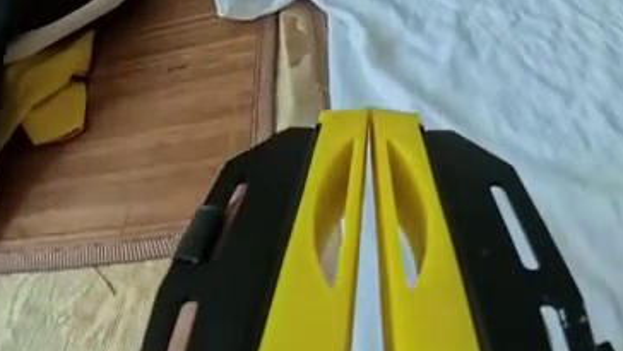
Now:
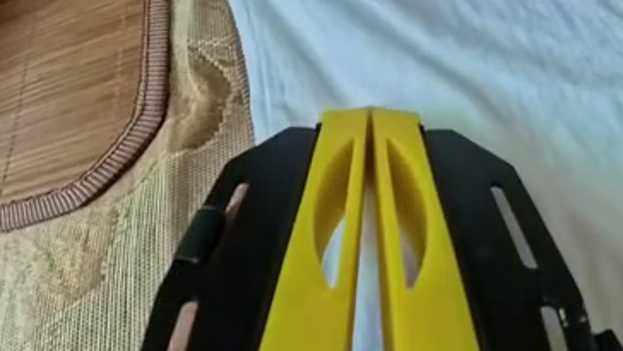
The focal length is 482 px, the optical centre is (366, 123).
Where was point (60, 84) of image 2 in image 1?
[180, 153]
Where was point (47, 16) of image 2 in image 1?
[167, 95]
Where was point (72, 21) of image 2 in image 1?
[190, 104]
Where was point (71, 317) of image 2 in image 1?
hidden
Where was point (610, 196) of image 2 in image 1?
[601, 271]
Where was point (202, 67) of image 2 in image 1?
hidden
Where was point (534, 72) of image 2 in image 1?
[553, 179]
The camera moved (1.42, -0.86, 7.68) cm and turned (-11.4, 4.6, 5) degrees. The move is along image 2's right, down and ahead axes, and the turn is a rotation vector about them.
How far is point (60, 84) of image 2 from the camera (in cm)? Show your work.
Match in image 1: (180, 153)
Lens distortion: too large to triangulate
Depth by eye ~ 24.8 cm
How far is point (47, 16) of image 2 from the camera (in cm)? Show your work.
Match in image 1: (167, 95)
Lens distortion: too large to triangulate
Depth by eye ~ 27.6 cm
